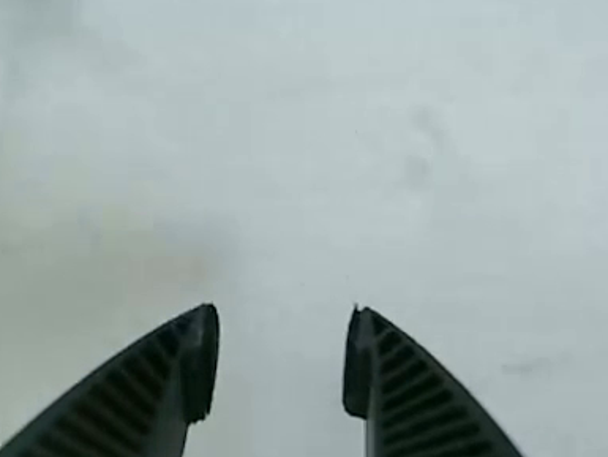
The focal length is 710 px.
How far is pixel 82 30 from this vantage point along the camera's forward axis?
0.557ft

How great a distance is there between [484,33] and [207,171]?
0.237 ft

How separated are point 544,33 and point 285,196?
2.76 inches

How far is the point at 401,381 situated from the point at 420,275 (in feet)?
0.24

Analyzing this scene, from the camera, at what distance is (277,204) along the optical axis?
0.586ft

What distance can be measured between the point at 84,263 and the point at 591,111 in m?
0.13

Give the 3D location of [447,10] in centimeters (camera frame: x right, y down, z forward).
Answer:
(3.2, -4.9, 16.5)

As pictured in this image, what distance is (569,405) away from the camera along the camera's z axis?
193mm

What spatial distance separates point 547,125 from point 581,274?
3.9 centimetres

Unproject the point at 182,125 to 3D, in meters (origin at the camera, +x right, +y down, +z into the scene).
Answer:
(-0.030, -0.025, 0.174)

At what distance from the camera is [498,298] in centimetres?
18.6

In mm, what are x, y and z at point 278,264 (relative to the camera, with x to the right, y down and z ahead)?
(-7, 9, 183)

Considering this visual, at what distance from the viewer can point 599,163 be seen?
0.573 feet

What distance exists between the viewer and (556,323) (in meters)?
0.19

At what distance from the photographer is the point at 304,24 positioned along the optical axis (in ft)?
0.55

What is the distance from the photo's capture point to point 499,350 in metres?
0.19

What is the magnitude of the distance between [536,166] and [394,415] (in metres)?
0.09

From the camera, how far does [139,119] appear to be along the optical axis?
0.572 feet
